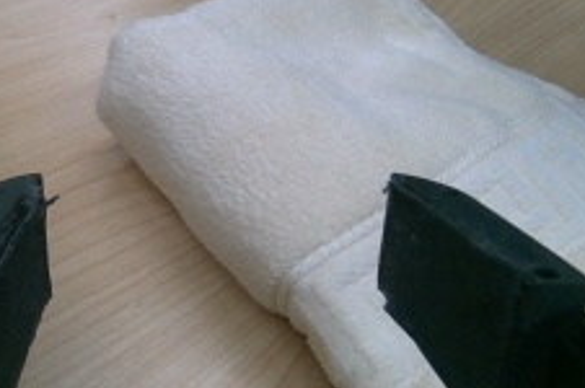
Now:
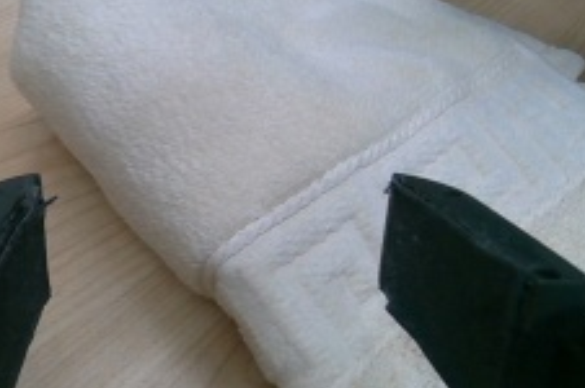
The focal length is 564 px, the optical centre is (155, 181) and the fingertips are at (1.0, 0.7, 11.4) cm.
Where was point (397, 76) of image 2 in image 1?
[445, 122]
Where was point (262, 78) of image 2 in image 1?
[329, 121]
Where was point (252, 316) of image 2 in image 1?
[324, 327]
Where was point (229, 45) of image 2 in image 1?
[298, 91]
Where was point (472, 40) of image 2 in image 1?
[509, 90]
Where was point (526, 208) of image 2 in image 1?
[561, 243]
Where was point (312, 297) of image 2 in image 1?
[376, 312]
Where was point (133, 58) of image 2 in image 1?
[216, 100]
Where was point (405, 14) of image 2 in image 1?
[448, 65]
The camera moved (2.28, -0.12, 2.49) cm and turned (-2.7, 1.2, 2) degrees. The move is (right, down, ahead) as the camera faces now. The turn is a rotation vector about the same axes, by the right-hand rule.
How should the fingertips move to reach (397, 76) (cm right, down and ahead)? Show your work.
In image 1: (445, 122)
Lens distortion: small
Corrected for the turn = (445, 122) rotated by (2.7, -1.2, -2) degrees = (429, 86)
Shift in x = 429 − 397 = 32 px
Pixels from centre = 429 − 155 = 274 px
Depth = (focal length × move right − pixels from centre × move ahead) / shift = (564 × 2.28 − 274 × 2.49) / 32 = (1285.92 − 682.26) / 32 = 603.66 / 32 = 18.9 cm
Right of the camera = (x − centre x) × depth / focal length = (397 − 155) × 18.9 / 564 = 8.1 cm
Down from the camera = (y − centre y) × depth / focal length = (76 − 181) × 18.9 / 564 = -3.5 cm
From the fingertips = (right, down, depth) − fingertips = (8.1, -3.5, 18.9) − (1.0, 0.7, 11.4) = (7.1, -4.2, 7.5) cm
Between the fingers? no
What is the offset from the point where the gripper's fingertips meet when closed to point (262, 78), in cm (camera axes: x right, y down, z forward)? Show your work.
In image 1: (329, 121)
Lens distortion: small
Corrected for the turn = (329, 121) rotated by (2.7, -1.2, -2) degrees = (315, 89)
Shift in x = 315 − 262 = 53 px
Pixels from centre = 315 − 155 = 160 px
Depth = (focal length × move right − pixels from centre × move ahead) / shift = (564 × 2.28 − 160 × 2.49) / 53 = (1285.92 − 398.4) / 53 = 887.52 / 53 = 16.7 cm
Right of the camera = (x − centre x) × depth / focal length = (262 − 155) × 16.7 / 564 = 3.2 cm
Down from the camera = (y − centre y) × depth / focal length = (78 − 181) × 16.7 / 564 = -3.0 cm
From the fingertips = (right, down, depth) − fingertips = (3.2, -3.0, 16.7) − (1.0, 0.7, 11.4) = (2.2, -3.7, 5.3) cm
Between the fingers? no
